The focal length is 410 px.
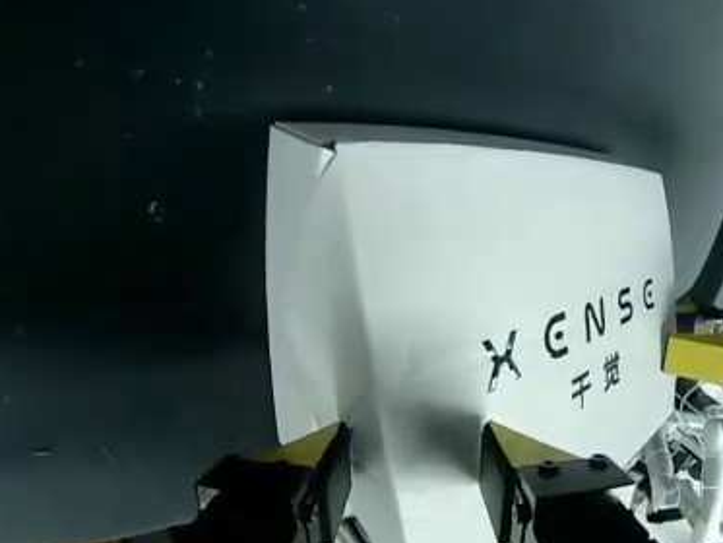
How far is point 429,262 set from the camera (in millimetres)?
106

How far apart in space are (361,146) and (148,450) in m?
0.15

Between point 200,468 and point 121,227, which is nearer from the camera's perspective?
point 121,227

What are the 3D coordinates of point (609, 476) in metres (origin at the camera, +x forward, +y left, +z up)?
(0.067, -0.052, -0.044)

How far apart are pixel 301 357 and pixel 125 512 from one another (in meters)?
0.14

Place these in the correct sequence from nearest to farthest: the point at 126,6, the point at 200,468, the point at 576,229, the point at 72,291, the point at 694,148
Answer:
the point at 126,6 < the point at 72,291 < the point at 576,229 < the point at 200,468 < the point at 694,148

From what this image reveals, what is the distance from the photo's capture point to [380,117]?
136mm

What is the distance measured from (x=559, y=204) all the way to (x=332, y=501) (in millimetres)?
122

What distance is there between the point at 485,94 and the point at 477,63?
14 mm

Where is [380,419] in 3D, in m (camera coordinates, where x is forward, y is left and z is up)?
(0.100, -0.004, -0.038)

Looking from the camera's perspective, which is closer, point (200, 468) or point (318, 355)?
point (318, 355)

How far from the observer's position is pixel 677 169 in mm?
282

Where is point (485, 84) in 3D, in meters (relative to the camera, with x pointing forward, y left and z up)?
(0.148, -0.048, 0.077)

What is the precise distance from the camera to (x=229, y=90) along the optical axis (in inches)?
4.23

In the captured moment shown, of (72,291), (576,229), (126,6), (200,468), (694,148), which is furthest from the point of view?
(694,148)

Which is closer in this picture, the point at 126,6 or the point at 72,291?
the point at 126,6

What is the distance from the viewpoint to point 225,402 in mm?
159

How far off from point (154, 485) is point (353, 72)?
19.4cm

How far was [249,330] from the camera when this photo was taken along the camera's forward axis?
150 mm

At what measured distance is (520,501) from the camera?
74 mm

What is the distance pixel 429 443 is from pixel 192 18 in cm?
13.6

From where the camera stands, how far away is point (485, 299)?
115 mm

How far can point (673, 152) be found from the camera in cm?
26.2
